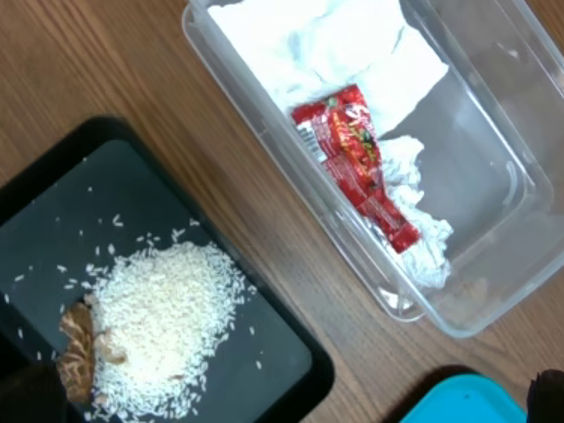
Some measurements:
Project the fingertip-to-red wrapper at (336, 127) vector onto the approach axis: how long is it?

29.8 cm

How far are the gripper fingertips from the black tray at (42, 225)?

34.6 cm

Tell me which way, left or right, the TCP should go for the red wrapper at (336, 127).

right

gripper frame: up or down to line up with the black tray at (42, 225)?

down

